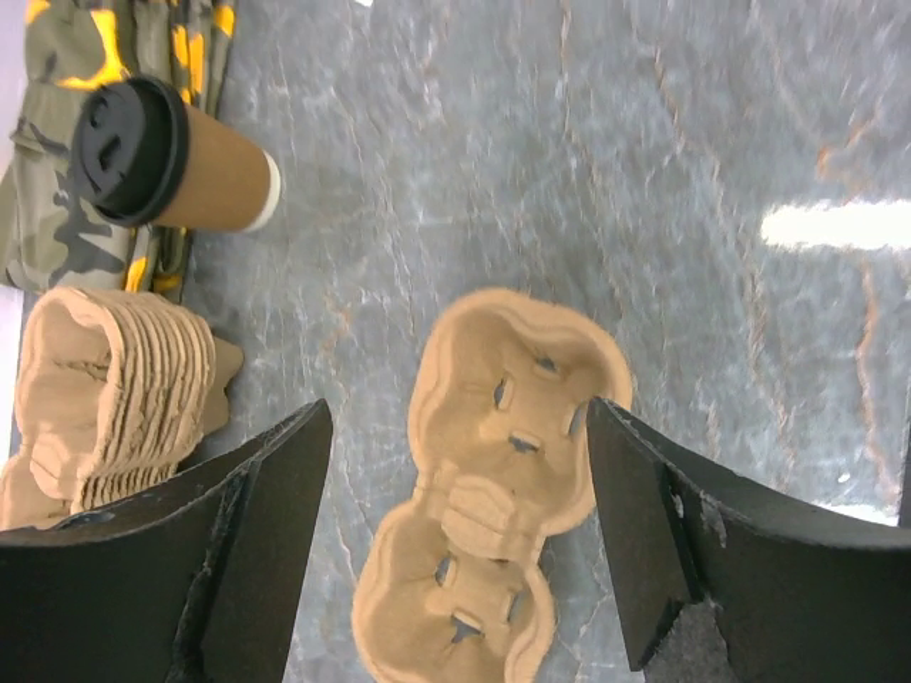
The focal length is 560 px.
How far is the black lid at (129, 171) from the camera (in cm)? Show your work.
Real size ~ 7.9 cm
Opposite edges: (129, 80), (129, 225)
Apparent size = 225 - 80 = 145 px
Distance from the camera = focal length * real size / apparent size = 560 * 7.9 / 145 = 30.5 cm
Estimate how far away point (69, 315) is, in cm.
34.5
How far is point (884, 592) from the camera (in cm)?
4.8
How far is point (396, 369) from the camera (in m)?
0.342
